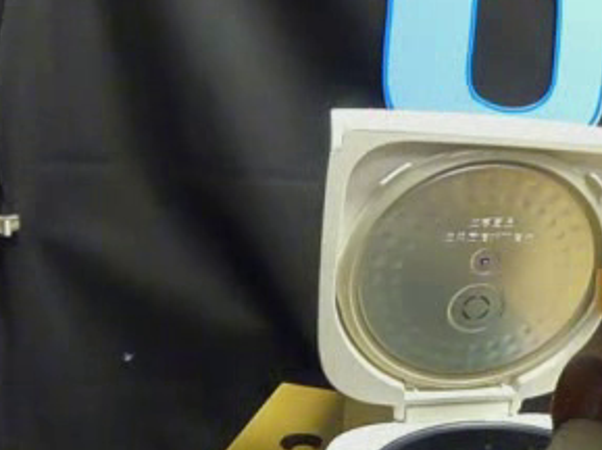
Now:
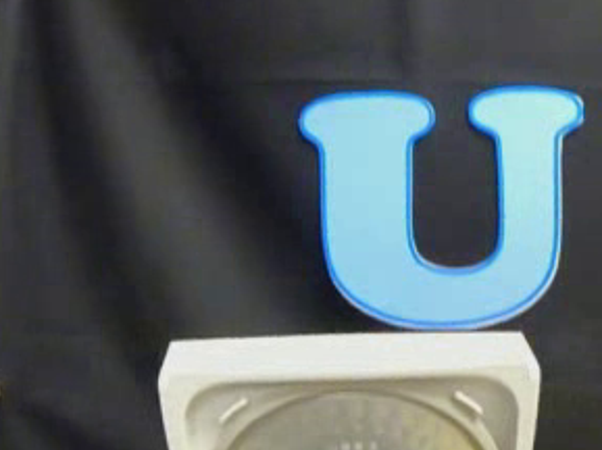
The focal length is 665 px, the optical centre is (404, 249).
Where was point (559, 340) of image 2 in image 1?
hidden
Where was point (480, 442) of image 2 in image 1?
[599, 228]
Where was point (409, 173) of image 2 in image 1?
[473, 17]
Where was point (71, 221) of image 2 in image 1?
[117, 51]
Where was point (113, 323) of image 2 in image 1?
[150, 150]
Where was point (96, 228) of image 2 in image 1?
[145, 57]
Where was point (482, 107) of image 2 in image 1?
out of view
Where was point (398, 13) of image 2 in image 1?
out of view
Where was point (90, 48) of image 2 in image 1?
out of view
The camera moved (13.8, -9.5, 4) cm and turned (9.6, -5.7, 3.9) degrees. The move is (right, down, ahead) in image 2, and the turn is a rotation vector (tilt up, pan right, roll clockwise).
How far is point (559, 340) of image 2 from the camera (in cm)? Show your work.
Same point in image 1: hidden, so can't triangulate
Depth by eye: about 73.3 cm
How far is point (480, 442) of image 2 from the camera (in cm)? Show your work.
Same point in image 1: (599, 228)
Lens distortion: too large to triangulate
Depth by eye: about 41.0 cm
